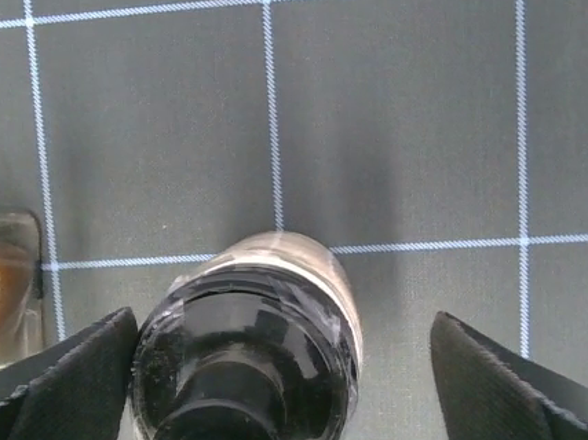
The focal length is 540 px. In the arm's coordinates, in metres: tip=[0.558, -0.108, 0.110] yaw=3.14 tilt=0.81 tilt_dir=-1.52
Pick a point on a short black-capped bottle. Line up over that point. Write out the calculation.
Short black-capped bottle: at (249, 354)
Going straight down, the gripper lands at: (282, 318)
Error right in the image ≈ -0.005 m
Error up in the image ≈ -0.002 m
Image right, in the arm's axes = (cos(yaw), sin(yaw)) = (cos(3.14), sin(3.14)) = (-1.000, 0.002)
Image up, in the arm's axes = (-sin(yaw), cos(yaw)) = (-0.002, -1.000)
Move = error right · image right + error up · image up = -0.005 · (-1.000, 0.002) + (-0.002) · (-0.002, -1.000) = (0.005, 0.002) m
Goal = tip + move = (0.558, -0.108) + (0.005, 0.002) = (0.563, -0.106) m
Distance to move = √(0.005² + 0.002²) = 0.005 m
Lined up already (within 0.02 m)? 0.005 < 0.02, so yes
